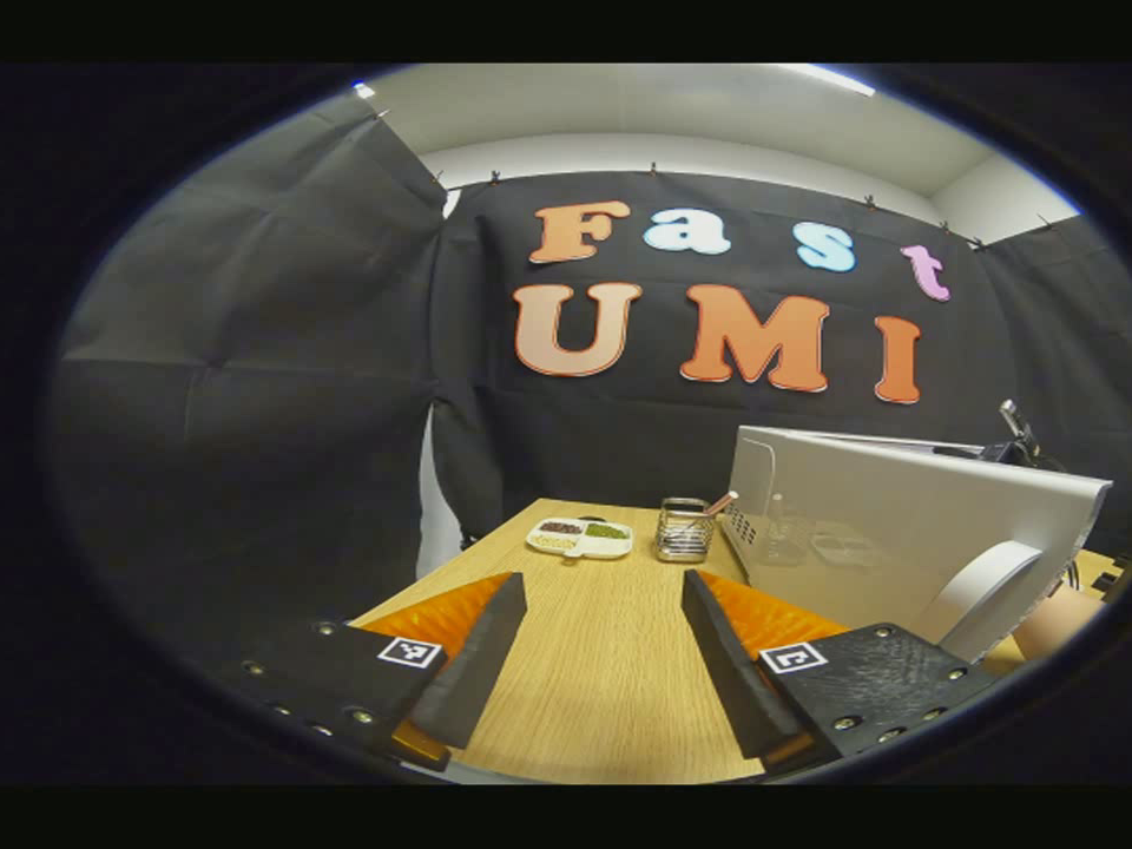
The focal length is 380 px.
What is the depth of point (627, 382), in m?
0.89
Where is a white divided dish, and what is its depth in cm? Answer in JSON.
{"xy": [580, 537], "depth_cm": 60.1}
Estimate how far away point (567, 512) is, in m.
0.78
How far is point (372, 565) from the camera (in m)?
0.76
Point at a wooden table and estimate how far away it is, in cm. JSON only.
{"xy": [599, 696], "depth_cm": 22.6}
